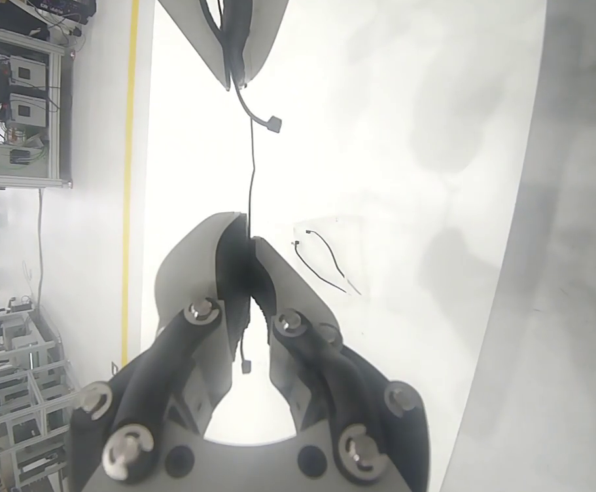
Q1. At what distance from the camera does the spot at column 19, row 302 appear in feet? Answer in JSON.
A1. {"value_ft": 13.4}

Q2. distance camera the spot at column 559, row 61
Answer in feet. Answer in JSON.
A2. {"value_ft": 0.8}

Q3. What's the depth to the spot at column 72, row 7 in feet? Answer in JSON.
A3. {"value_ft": 6.8}

